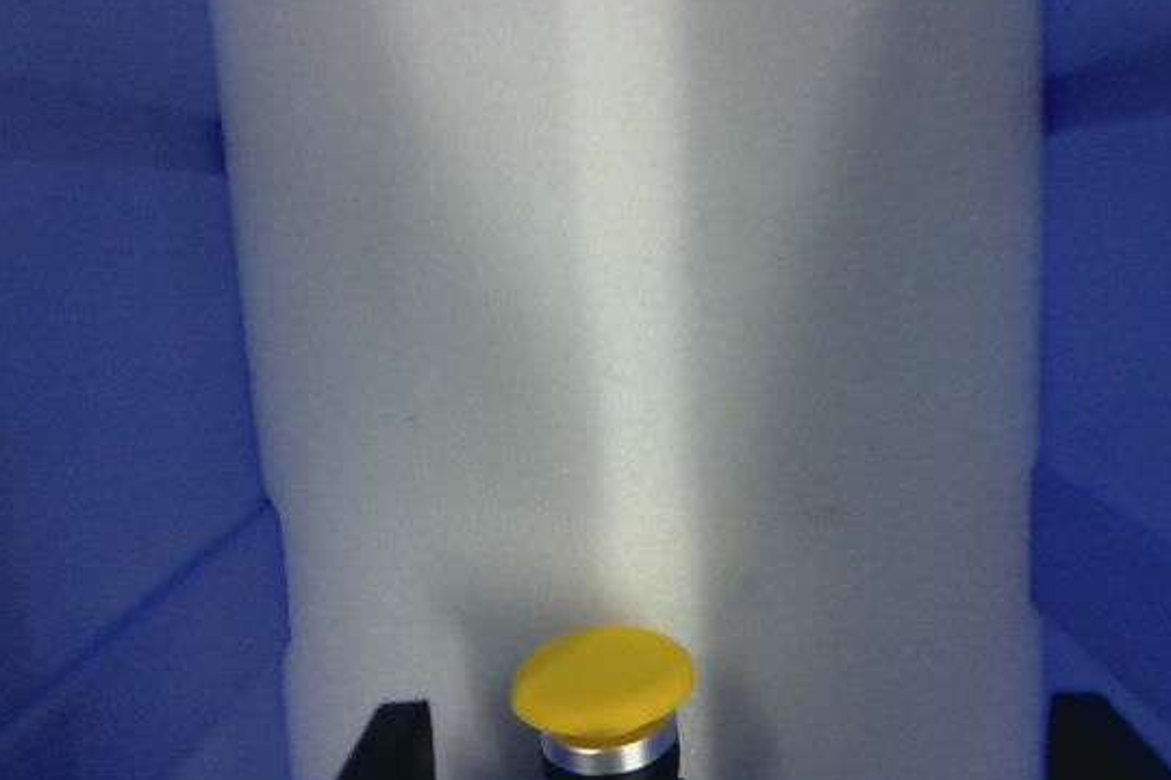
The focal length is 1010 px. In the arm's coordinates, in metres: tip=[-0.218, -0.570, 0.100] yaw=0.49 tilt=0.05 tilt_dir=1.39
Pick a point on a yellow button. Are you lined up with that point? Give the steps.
Yellow button: at (605, 683)
Spot straight below the gripper: (704, 588)
Offset right in the image ≈ -0.022 m
Offset up in the image ≈ -0.013 m
Image right, in the arm's axes = (cos(yaw), sin(yaw)) = (cos(0.49), sin(0.49)) = (0.882, 0.471)
Image up, in the arm's axes = (-sin(yaw), cos(yaw)) = (-0.471, 0.882)
Move = offset right × image right + offset up × image up = -0.022 × (0.882, 0.471) + (-0.013) × (-0.471, 0.882) = (-0.013, -0.022) m
New position = tip + move = (-0.218, -0.570) + (-0.013, -0.022) = (-0.231, -0.592) m
Length of the move = √((-0.013)² + (-0.022)²) = 0.026 m
Lined up (within 0.02 m)? 0.026 ≥ 0.02, so no
